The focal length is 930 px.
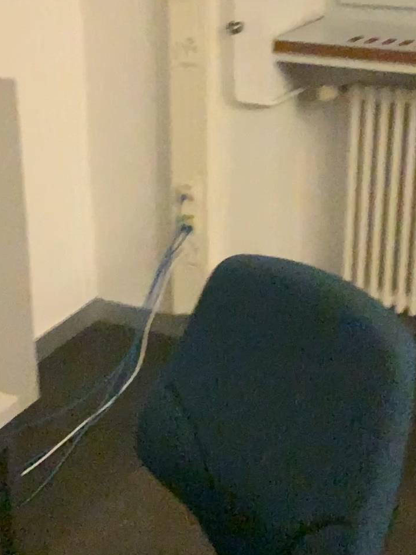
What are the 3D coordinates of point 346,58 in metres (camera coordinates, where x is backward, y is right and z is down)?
(-2.68, 0.41, -0.64)

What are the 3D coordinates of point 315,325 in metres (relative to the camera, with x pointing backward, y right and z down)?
(-1.13, 0.13, 0.06)

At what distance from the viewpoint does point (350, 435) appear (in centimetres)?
105

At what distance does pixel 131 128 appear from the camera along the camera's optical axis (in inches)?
115

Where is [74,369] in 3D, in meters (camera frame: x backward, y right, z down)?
(-2.95, -0.41, 0.28)

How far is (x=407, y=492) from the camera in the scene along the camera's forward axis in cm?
237

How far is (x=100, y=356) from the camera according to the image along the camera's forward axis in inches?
117

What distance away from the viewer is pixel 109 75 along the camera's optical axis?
286cm

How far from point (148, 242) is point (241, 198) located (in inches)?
15.9

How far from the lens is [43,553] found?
2.19 meters

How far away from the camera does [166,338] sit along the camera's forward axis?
293 cm

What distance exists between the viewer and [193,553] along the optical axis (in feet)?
7.06

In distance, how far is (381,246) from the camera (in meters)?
2.98
